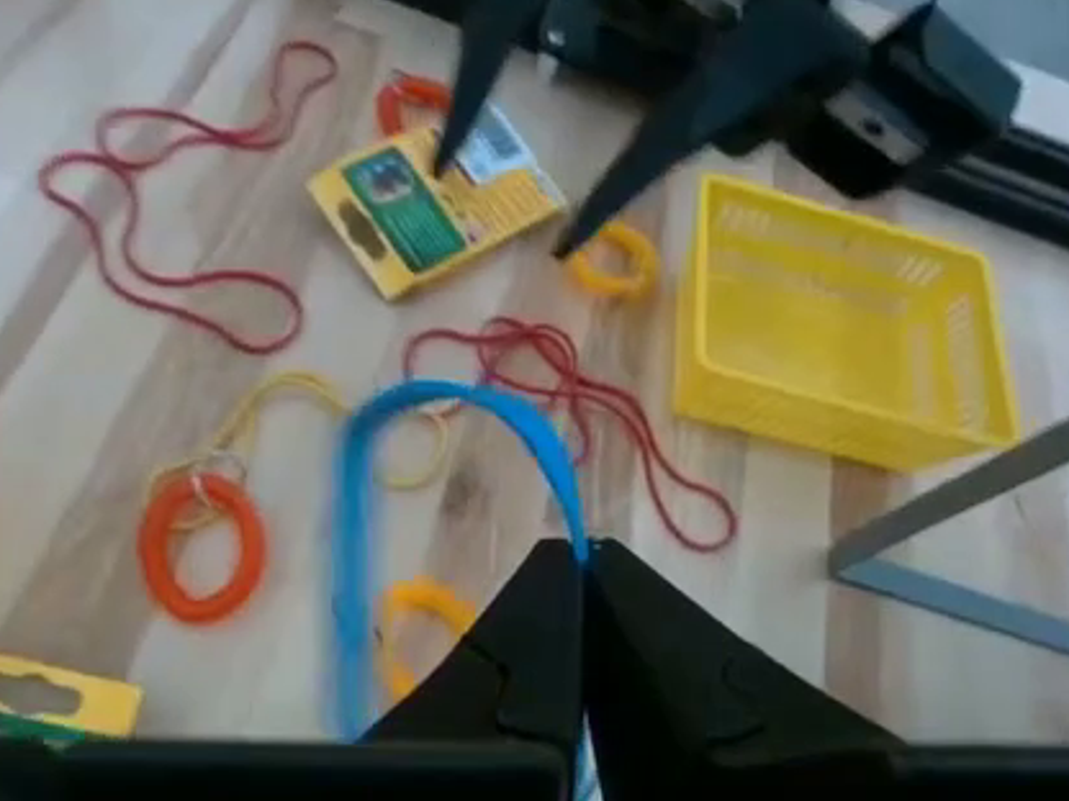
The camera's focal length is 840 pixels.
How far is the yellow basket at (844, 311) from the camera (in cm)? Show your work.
Real size ≈ 11.9 cm
Opposite edges: (822, 453), (882, 222)
Apparent size = sqrt((882 - 822)^2 + (453 - 222)^2) = 239 px
Distance from the camera = focal length * real size / apparent size = 840 * 11.9 / 239 = 41.8 cm
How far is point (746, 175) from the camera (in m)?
0.483
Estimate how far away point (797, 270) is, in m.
0.429
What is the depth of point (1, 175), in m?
0.370
